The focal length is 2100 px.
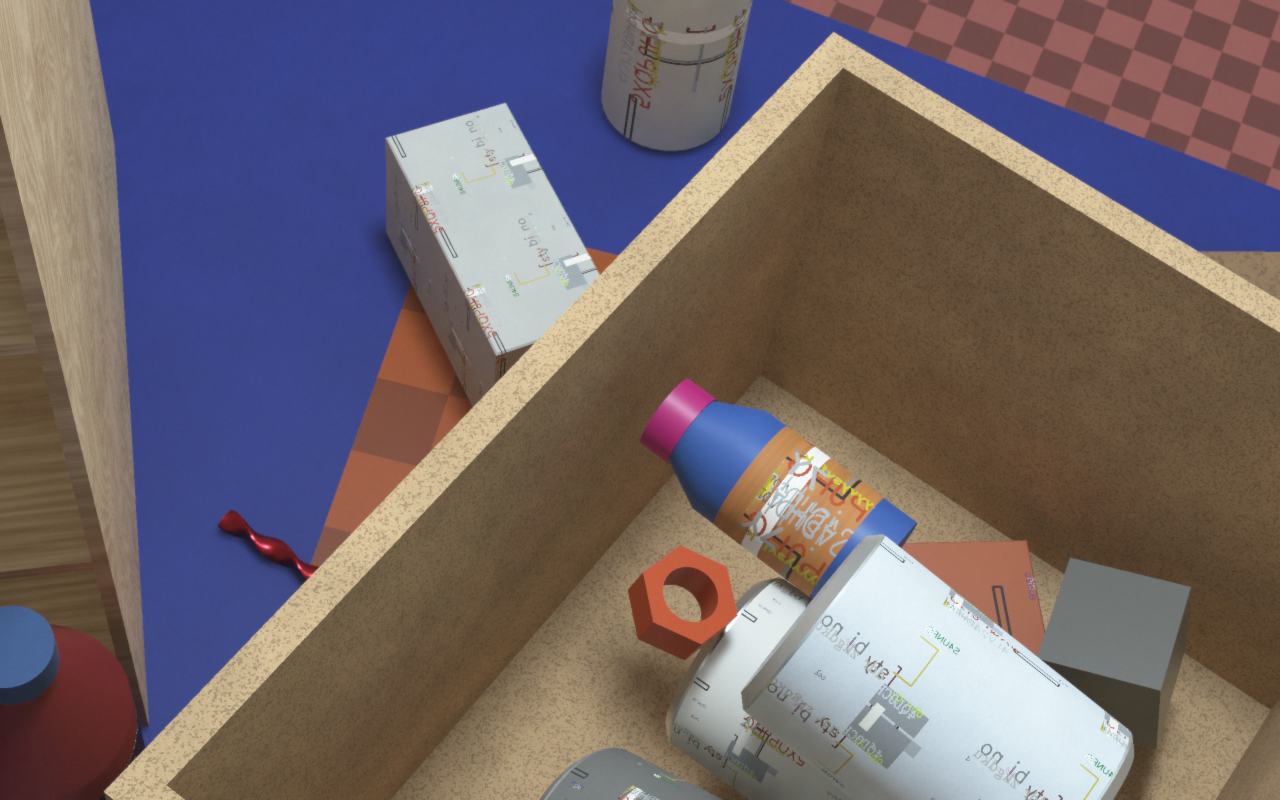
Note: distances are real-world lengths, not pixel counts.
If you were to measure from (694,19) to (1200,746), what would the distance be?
398 mm

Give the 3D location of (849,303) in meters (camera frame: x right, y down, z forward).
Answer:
(0.091, -0.042, 0.909)

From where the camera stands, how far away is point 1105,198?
2.580 feet

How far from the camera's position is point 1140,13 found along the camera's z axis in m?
2.067

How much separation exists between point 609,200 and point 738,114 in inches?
3.54

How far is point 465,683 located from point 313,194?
28.9cm

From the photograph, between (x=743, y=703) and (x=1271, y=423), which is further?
(x=1271, y=423)

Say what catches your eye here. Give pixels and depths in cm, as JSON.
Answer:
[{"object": "bottle", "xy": [769, 486], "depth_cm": 75.0}, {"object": "can", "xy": [928, 696], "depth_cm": 65.2}]

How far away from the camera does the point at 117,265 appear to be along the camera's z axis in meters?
0.961

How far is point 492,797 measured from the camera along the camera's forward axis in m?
0.865

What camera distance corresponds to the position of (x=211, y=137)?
103.8 centimetres

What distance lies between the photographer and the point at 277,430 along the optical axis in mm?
952

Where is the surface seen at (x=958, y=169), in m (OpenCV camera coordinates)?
(0.122, -0.089, 0.807)

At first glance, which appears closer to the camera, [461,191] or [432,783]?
[432,783]

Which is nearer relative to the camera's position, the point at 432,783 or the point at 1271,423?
the point at 1271,423

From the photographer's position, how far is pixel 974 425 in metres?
0.914

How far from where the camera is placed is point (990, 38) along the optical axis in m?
2.029

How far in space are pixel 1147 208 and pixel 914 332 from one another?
0.781 feet
